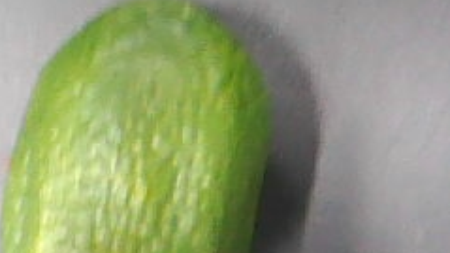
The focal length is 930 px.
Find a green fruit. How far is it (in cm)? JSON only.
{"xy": [140, 159], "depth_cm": 16.8}
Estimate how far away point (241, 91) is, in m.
0.180
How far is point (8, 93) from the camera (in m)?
0.222
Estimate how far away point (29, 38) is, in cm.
22.2
